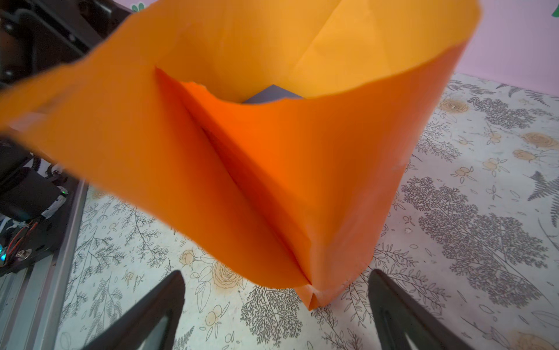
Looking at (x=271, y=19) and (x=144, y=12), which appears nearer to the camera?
(x=144, y=12)

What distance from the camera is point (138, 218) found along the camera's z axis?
0.946ft

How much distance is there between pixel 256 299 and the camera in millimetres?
192

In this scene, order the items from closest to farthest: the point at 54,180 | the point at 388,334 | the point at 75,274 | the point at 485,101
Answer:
the point at 388,334 < the point at 75,274 < the point at 485,101 < the point at 54,180

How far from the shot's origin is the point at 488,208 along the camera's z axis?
209 millimetres

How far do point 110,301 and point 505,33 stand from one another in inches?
27.33

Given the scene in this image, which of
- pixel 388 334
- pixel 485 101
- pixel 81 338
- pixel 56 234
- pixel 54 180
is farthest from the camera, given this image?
pixel 54 180

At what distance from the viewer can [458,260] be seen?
184 millimetres

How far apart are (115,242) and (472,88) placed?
617 millimetres

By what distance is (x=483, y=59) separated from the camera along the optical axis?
1.230 ft

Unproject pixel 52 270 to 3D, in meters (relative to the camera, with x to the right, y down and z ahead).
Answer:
(-0.290, 0.122, 0.253)

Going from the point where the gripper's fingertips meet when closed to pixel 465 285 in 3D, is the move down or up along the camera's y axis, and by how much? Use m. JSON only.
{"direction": "down", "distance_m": 0.044}

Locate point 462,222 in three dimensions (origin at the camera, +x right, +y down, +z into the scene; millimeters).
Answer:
(195, 51, 205)

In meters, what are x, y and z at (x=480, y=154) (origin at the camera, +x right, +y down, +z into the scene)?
(0.267, -0.020, 0.256)

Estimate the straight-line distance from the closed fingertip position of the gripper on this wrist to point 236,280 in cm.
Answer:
13.3

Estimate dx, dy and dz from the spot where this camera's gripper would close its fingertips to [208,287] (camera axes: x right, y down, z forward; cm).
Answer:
(-7.1, 6.5, 11.3)

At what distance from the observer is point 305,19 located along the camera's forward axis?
15.6 centimetres

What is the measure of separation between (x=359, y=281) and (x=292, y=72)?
0.639 feet

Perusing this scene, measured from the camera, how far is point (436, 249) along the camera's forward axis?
192mm

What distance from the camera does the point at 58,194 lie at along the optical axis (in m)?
0.325

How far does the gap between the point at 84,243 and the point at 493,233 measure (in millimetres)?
492

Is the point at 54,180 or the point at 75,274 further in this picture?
the point at 54,180

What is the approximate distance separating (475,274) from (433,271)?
3.3 centimetres

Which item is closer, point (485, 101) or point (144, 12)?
point (144, 12)

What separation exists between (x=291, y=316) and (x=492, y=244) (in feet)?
0.662

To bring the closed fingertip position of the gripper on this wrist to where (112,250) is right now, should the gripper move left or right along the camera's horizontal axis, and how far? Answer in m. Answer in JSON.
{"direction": "left", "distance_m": 0.215}

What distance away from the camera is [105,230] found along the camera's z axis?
0.284 meters
